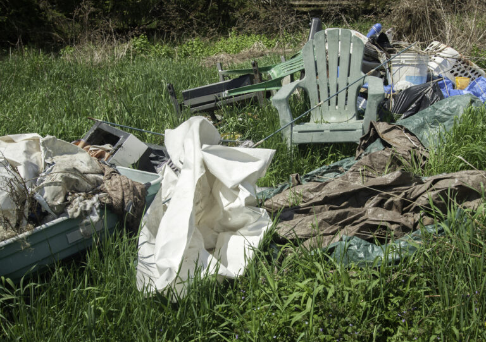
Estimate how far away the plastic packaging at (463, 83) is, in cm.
493.0
